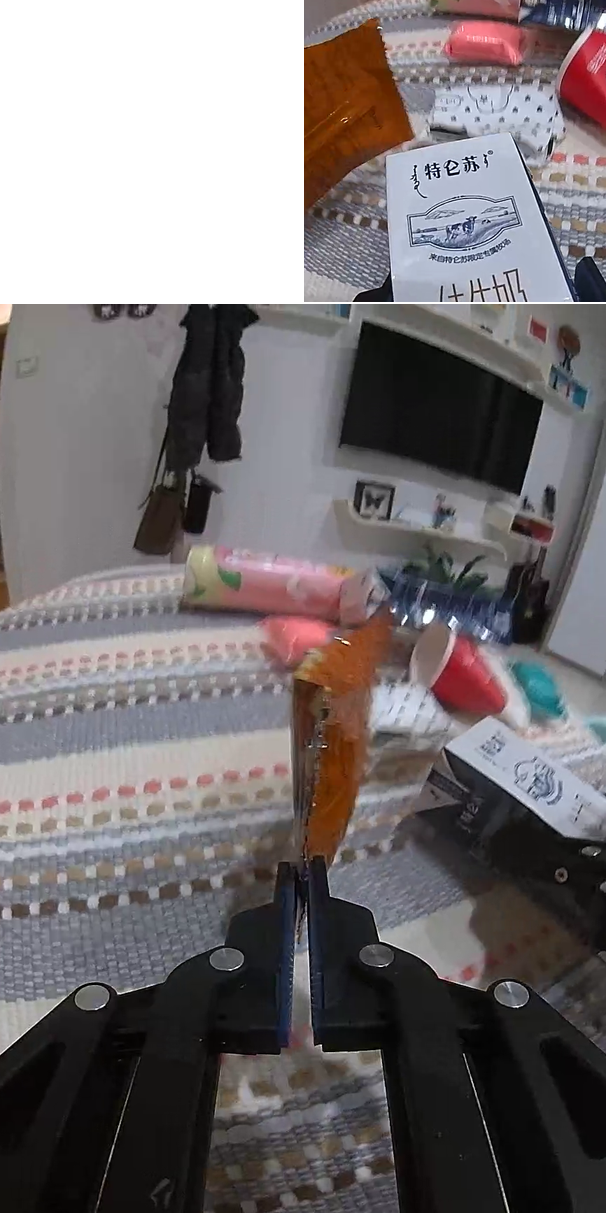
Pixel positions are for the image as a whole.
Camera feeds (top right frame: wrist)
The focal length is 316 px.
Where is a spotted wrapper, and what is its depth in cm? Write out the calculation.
Position in the image: (499, 108)
Endpoints: (429, 124), (564, 121)
Size in pixels = √((564 − 429)² + (124 − 121)²) = 135 px
True size ≈ 8.6 cm
Depth = focal length × true size ÷ size in pixels = 316 × 8.6 ÷ 135 = 20.1 cm
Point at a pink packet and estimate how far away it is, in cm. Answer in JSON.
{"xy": [489, 41], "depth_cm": 21.7}
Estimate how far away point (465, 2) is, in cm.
26.3
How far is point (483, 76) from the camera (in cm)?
22.8
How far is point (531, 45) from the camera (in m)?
0.245
